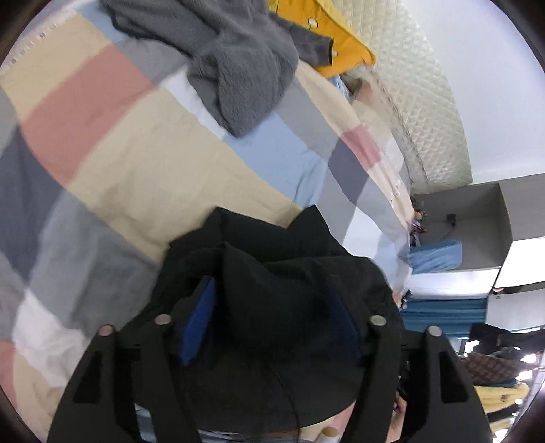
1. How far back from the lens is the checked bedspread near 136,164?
249 mm
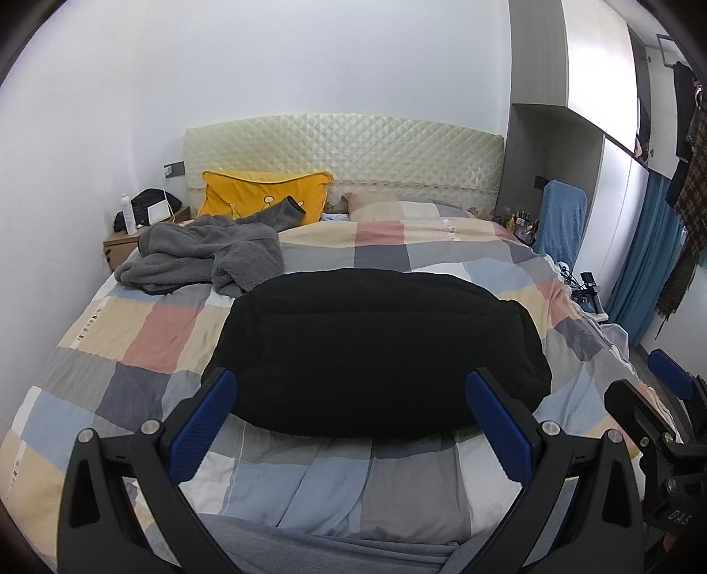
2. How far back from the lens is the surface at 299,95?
1091 mm
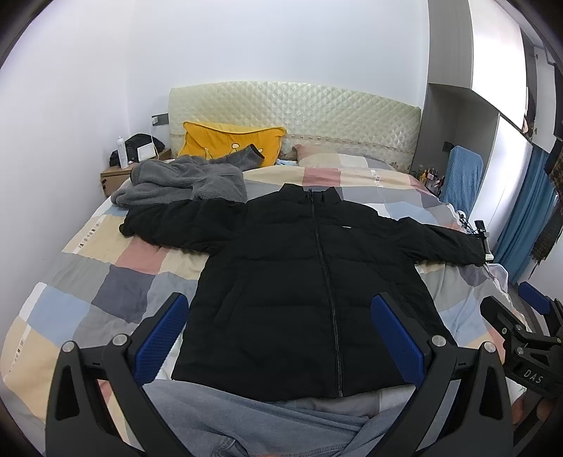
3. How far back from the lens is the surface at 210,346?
313 mm
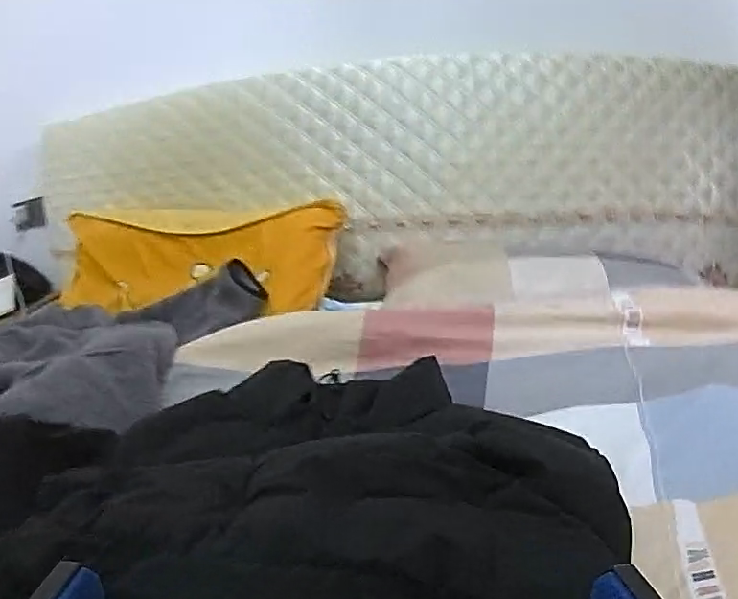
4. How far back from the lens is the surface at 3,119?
1416 mm
